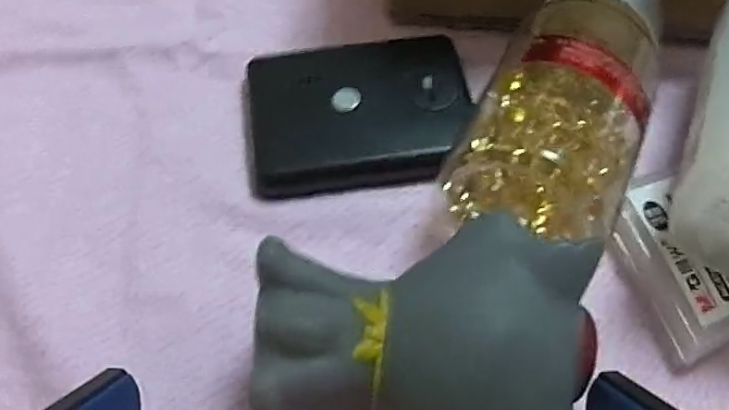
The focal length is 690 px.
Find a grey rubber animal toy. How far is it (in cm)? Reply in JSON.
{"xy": [473, 349], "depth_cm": 12.5}
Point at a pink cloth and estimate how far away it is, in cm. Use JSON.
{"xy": [15, 203], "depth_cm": 19.0}
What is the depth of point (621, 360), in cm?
16.7
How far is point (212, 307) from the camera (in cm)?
17.5
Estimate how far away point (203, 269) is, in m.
0.180
